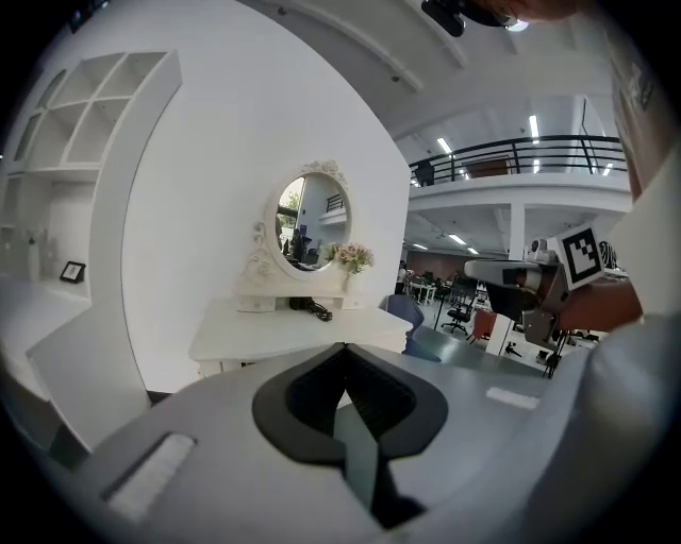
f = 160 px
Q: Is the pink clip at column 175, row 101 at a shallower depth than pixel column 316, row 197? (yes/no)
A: This photo doesn't show any pink clip.
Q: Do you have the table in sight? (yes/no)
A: yes
